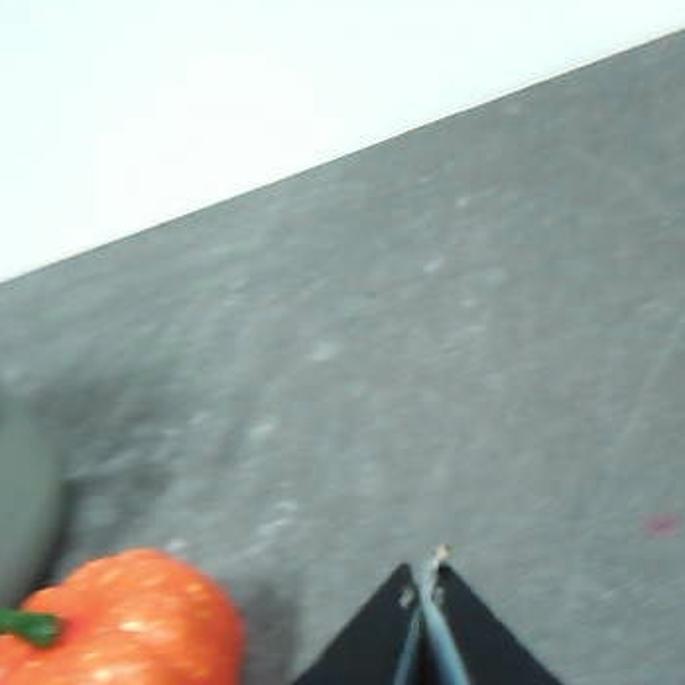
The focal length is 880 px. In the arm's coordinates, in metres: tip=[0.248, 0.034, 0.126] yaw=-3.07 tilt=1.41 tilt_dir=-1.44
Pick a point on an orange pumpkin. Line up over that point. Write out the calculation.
Orange pumpkin: pixel (117, 662)
Where the gripper would land: below the image
Offset right in the image ≈ -0.120 m
Offset up in the image ≈ 0.085 m
Image right, in the arm's axes = (cos(yaw), sin(yaw)) = (cos(-3.07), sin(-3.07)) = (-0.997, -0.072)
Image up, in the arm's axes = (-sin(yaw), cos(yaw)) = (0.072, -0.997)
Move = offset right × image right + offset up × image up = -0.120 × (-0.997, -0.072) + 0.085 × (0.072, -0.997) = (0.126, -0.076) m
New position = tip + move = (0.248, 0.034) + (0.126, -0.076) = (0.374, -0.042) m
Length of the move = √(0.126² + (-0.076)²) = 0.147 m
Lined up before moving (within 0.02 m)? 0.147 ≥ 0.02, so no
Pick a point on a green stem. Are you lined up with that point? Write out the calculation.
Green stem: pixel (38, 628)
Where the gripper would land: below the image
Offset right in the image ≈ -0.147 m
Offset up in the image ≈ 0.100 m
Image right, in the arm's axes = (cos(yaw), sin(yaw)) = (cos(-3.07), sin(-3.07)) = (-0.997, -0.072)
Image up, in the arm's axes = (-sin(yaw), cos(yaw)) = (0.072, -0.997)
Move = offset right × image right + offset up × image up = -0.147 × (-0.997, -0.072) + 0.100 × (0.072, -0.997) = (0.154, -0.089) m
New position = tip + move = (0.248, 0.034) + (0.154, -0.089) = (0.402, -0.055) m
Length of the move = √(0.154² + (-0.089)²) = 0.178 m
Lined up (within 0.02 m)? 0.178 ≥ 0.02, so no
